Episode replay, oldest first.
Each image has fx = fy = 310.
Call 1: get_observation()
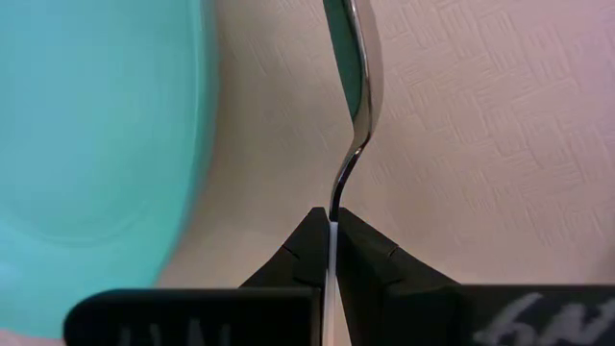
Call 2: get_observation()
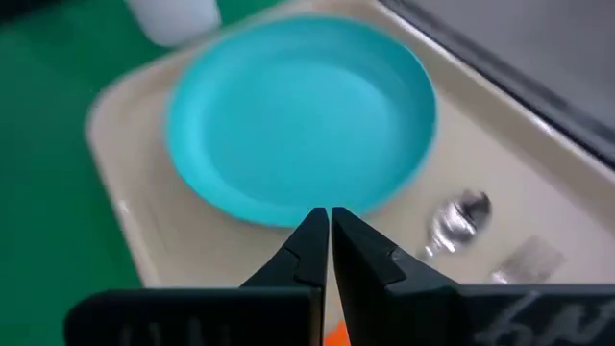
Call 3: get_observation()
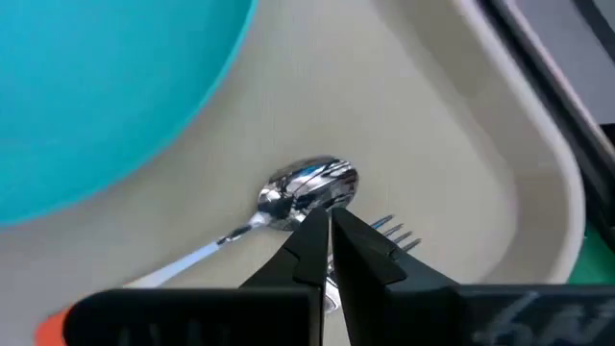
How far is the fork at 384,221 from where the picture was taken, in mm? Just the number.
167
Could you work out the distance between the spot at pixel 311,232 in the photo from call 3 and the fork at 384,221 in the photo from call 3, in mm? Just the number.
93
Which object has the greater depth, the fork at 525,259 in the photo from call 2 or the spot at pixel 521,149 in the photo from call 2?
spot at pixel 521,149 in the photo from call 2
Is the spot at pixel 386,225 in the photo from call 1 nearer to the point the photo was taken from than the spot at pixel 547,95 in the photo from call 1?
no
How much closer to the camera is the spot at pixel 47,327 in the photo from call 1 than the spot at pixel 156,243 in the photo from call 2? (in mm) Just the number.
103
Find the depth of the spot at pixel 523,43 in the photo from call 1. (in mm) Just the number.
87
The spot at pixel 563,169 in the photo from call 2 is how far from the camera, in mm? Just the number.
262
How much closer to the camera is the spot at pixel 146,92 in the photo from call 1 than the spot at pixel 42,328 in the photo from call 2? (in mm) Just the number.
109
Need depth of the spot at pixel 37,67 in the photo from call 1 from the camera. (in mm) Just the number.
149
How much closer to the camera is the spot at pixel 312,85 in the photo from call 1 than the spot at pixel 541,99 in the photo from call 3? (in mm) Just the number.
51
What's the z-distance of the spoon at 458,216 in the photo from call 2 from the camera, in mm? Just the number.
256
